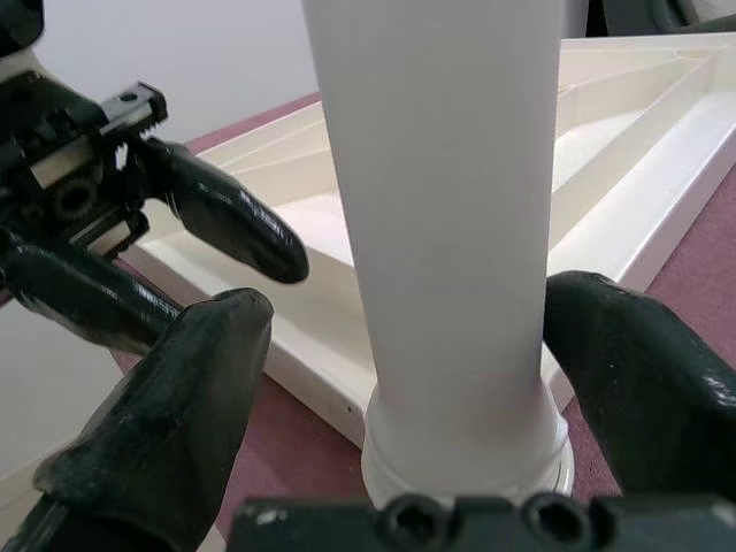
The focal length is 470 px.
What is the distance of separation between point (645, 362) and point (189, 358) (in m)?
0.067

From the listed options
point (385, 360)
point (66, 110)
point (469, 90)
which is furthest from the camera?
point (66, 110)

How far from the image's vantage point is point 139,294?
11.9cm

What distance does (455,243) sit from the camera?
73mm

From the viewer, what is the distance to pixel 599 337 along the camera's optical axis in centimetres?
8.0

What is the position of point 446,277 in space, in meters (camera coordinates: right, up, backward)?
(0.013, -0.001, -0.076)

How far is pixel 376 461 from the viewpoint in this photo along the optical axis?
0.337 ft

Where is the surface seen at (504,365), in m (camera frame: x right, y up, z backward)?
(0.024, -0.017, -0.085)

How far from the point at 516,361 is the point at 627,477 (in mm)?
24

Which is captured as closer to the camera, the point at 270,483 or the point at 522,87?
the point at 522,87

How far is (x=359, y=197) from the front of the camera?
77mm

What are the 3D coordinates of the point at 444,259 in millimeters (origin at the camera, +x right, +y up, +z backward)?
(12, 2, -74)

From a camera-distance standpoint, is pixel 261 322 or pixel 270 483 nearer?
pixel 261 322

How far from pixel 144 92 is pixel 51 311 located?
83mm

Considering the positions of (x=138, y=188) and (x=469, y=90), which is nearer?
(x=469, y=90)

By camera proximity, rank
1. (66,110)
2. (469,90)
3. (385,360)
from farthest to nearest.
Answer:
(66,110), (385,360), (469,90)

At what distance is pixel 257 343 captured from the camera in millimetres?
94

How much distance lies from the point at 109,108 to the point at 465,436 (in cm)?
15.1

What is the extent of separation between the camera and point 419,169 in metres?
0.069

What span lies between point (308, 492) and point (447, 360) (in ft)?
0.346

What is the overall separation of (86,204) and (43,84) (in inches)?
1.43

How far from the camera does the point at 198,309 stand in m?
0.085

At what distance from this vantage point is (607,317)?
7.8 centimetres
